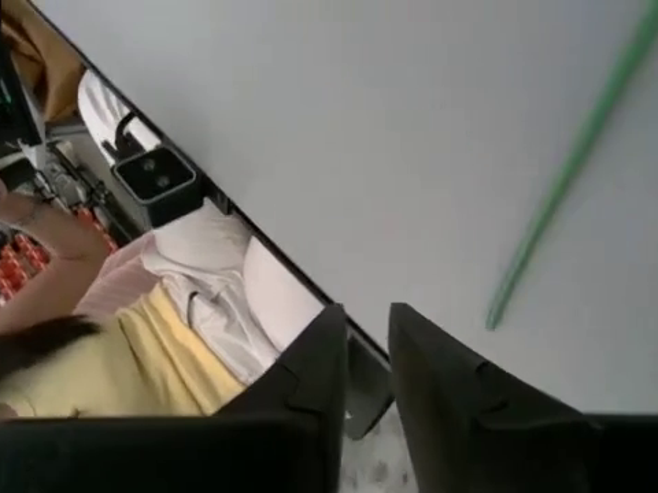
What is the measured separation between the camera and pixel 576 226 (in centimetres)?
13.6

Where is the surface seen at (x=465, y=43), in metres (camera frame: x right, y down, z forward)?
(0.042, -0.062, 0.135)

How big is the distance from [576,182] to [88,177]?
392.3 centimetres

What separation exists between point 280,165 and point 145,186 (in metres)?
0.099

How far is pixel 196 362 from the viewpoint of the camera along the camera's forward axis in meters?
0.676

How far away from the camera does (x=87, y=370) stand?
607 millimetres

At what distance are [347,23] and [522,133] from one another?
0.076 m

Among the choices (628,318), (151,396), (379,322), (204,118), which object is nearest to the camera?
(628,318)

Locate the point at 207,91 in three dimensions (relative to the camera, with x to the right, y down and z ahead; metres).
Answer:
(-0.069, -0.089, 0.251)

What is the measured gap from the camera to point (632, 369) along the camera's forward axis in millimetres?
143

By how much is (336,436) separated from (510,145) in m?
0.108

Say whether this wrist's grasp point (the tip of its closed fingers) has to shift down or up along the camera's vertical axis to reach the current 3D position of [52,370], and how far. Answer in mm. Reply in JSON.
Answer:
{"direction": "down", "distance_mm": 146}

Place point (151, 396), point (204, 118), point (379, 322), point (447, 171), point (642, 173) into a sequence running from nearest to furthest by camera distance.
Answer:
point (642, 173) < point (447, 171) < point (379, 322) < point (204, 118) < point (151, 396)

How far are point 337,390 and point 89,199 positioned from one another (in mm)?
3817

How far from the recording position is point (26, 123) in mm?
628

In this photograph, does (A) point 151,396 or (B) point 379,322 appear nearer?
(B) point 379,322

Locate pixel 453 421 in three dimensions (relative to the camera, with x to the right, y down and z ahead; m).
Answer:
(0.018, 0.025, 0.064)

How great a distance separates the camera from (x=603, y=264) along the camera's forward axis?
13.5 centimetres

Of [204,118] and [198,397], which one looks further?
[198,397]

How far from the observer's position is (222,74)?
23.4 centimetres

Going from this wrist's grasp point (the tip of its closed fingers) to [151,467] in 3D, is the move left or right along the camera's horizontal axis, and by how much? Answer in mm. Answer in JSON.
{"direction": "left", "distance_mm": 24}

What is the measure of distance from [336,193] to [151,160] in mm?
147

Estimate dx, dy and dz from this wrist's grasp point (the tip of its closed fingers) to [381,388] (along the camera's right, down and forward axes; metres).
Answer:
(0.075, 0.209, 0.603)

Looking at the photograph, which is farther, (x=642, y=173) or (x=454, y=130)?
(x=454, y=130)

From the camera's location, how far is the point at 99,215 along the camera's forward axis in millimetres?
3286

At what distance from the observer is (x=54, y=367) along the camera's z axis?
0.583 meters

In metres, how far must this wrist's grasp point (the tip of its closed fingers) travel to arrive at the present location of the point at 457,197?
0.076
